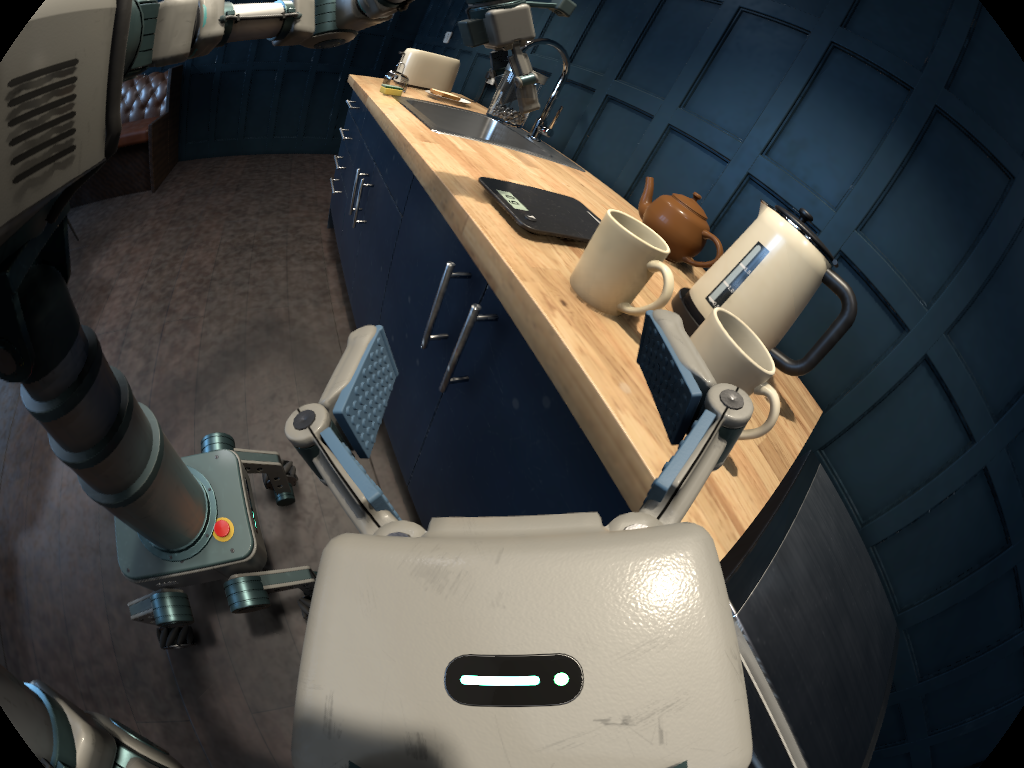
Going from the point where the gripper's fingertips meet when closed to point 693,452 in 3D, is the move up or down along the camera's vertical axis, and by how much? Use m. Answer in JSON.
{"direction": "down", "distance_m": 0.033}

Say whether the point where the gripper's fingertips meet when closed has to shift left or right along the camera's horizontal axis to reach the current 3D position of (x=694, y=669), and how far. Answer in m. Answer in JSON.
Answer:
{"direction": "right", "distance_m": 0.025}

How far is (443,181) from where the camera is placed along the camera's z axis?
479 millimetres

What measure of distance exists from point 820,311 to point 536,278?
0.65 meters

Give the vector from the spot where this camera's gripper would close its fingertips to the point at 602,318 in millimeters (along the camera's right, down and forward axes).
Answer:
(96, -54, 245)

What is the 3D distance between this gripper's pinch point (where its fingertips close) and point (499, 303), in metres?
0.34

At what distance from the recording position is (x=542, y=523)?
0.202ft

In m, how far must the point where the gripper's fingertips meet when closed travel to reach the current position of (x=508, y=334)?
0.33

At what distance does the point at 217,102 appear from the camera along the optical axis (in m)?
1.59

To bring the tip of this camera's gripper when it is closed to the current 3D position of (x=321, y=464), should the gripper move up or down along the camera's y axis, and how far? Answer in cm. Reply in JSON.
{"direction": "down", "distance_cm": 3.9}

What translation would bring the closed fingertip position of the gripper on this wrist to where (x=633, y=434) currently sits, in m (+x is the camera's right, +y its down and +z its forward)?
(0.097, 0.057, 0.144)

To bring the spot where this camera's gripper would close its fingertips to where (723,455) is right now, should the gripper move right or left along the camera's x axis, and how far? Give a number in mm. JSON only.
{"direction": "right", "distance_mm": 63}

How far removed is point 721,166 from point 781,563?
844 mm

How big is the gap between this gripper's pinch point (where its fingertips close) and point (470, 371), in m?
0.42

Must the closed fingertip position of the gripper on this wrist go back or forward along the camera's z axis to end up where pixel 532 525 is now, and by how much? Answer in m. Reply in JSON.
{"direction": "back", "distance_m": 0.074}

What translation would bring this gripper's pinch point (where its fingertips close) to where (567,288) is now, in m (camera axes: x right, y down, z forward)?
(0.061, -0.090, 0.257)

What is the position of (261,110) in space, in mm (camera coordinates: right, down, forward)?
(-2064, -2253, 1887)

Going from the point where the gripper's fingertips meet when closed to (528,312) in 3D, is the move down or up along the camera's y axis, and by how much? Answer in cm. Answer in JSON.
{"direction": "up", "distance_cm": 5.5}

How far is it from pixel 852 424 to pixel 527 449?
2.253 feet

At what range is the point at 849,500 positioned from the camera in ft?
1.70
